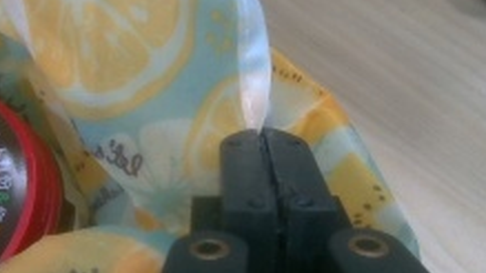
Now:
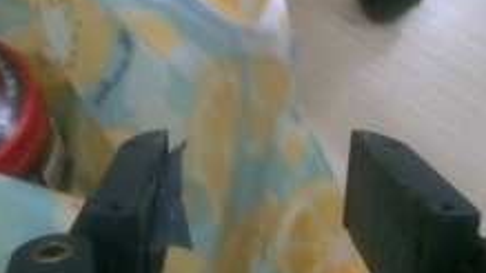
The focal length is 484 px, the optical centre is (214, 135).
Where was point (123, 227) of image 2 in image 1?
on the gripper
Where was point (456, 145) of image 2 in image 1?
out of view
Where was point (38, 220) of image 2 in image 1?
out of view
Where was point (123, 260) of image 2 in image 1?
on the gripper
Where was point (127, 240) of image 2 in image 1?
on the gripper
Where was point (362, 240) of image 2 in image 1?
on the gripper
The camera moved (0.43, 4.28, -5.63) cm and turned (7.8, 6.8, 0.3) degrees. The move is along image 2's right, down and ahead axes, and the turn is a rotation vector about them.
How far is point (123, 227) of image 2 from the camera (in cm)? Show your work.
In image 1: it moves with the camera, so can't triangulate
Depth by eye ~ 7.1 cm
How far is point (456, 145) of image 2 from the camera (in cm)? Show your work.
In image 1: out of view, so can't triangulate
Depth by eye ~ 25.4 cm
